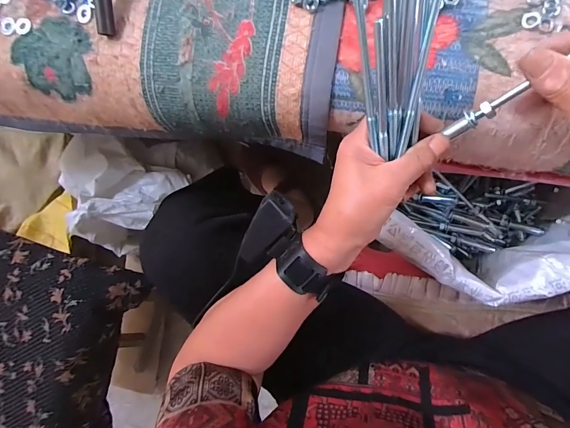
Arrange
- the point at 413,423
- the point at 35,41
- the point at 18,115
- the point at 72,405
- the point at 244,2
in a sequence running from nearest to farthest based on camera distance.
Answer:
1. the point at 413,423
2. the point at 244,2
3. the point at 35,41
4. the point at 18,115
5. the point at 72,405

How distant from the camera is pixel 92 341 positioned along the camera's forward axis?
1.877 feet

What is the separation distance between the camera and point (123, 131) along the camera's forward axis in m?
0.428

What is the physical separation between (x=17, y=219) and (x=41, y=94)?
620 millimetres

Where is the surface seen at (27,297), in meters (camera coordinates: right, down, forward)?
(-0.425, 0.138, 0.579)

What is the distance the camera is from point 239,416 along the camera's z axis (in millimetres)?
284

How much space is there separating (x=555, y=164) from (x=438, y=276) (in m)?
0.154

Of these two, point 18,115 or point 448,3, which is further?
point 18,115

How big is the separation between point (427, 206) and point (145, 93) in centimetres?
40.4

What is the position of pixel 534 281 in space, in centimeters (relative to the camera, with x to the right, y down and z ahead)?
(26.8, 7.3, 36.3)

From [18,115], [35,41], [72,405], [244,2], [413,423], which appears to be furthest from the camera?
[72,405]

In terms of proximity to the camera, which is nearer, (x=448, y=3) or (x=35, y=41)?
(x=448, y=3)

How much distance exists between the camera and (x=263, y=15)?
32.7 centimetres

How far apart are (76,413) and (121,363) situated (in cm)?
25.0

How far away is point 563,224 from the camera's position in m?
0.449

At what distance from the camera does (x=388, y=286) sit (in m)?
0.514

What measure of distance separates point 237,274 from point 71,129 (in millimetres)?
295

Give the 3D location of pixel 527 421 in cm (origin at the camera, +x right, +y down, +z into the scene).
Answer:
(19.2, 16.4, 26.9)

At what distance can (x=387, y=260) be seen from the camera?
514 mm

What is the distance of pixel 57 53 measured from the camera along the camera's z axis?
36.4 centimetres

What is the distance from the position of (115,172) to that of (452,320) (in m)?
0.637

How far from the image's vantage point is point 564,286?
357mm

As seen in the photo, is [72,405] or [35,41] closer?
[35,41]
